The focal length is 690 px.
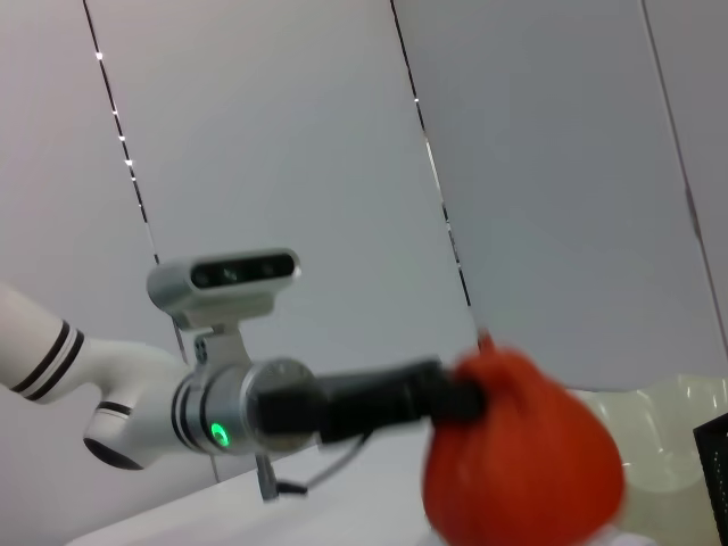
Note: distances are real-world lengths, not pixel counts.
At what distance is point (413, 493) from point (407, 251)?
400 mm

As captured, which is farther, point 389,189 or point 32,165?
point 389,189

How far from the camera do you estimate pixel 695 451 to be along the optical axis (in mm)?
527

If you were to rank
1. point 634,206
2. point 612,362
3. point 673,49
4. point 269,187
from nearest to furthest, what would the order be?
point 673,49, point 634,206, point 612,362, point 269,187

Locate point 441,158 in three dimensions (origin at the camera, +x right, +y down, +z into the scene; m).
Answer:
(0.098, -0.161, 0.958)

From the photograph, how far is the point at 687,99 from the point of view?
605 mm

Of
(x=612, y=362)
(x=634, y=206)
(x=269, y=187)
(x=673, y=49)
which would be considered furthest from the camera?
(x=269, y=187)

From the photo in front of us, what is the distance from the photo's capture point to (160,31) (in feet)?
2.824

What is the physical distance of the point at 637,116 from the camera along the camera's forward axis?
65.6cm

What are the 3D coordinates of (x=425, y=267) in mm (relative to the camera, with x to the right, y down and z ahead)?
(77, -9, 972)

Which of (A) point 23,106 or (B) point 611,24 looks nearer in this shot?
(B) point 611,24

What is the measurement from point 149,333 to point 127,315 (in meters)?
0.034

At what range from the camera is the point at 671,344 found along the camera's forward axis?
0.692 m

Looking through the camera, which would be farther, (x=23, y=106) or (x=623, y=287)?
(x=23, y=106)

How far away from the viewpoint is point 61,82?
2.693 ft

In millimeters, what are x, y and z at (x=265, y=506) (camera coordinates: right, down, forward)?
(-108, 237, 706)

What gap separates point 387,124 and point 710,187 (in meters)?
0.463

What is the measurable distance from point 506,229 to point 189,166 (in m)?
0.407

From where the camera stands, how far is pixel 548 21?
0.724 meters

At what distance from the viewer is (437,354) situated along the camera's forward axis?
976mm

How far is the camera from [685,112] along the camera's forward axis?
611 mm

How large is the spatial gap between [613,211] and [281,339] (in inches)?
17.32

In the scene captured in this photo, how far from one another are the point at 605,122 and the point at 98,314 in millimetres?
610
